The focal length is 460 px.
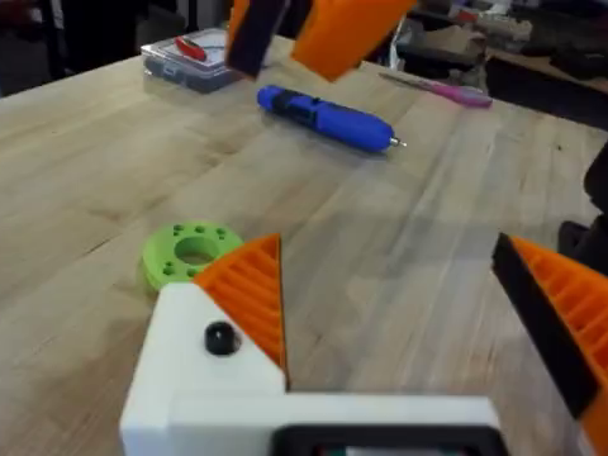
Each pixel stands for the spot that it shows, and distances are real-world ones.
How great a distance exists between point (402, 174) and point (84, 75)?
1.639 feet

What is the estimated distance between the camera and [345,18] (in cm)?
17.8

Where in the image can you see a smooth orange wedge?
(248,298)

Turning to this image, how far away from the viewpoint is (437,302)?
1.387ft

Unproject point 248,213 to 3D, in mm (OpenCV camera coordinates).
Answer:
(-58, -15, 483)

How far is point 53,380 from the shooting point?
0.977 feet

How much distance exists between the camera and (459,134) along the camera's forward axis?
739 millimetres

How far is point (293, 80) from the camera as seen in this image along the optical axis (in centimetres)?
81.9

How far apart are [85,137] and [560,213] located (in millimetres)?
593

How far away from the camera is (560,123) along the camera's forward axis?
843mm

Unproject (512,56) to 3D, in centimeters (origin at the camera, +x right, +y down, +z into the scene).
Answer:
(78.9, -65.1, 179.8)

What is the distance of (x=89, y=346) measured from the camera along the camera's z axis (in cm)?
32.4

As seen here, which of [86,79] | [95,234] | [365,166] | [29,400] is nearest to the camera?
[29,400]

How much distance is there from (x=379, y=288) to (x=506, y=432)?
0.150 meters

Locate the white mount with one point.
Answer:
[196, 367]

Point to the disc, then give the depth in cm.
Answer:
(188, 251), 41.0 cm

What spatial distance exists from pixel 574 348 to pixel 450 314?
0.319 m

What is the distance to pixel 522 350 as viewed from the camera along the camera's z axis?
1.289 ft

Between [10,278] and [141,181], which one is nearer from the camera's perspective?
[10,278]

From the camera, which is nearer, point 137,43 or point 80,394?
point 80,394
